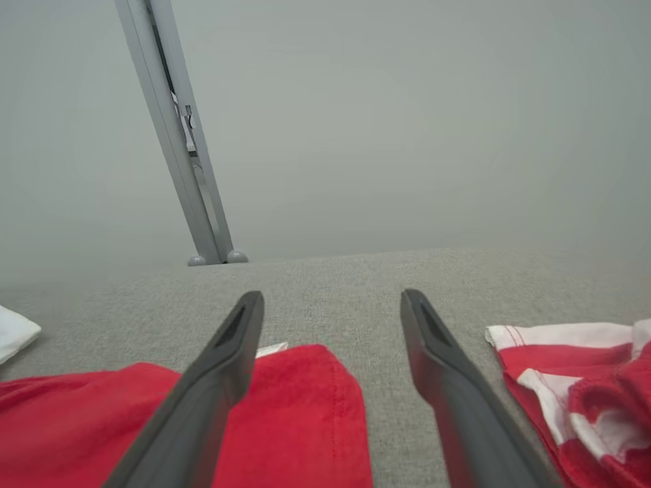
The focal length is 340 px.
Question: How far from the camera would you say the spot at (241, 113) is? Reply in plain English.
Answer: I'd estimate 0.568m.

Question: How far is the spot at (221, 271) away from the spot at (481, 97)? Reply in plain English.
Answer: Best guess: 0.456m.

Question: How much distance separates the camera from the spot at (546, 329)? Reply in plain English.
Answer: Around 0.208m.

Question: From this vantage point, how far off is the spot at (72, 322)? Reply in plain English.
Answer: The camera is 0.281m from the spot at (72, 322).

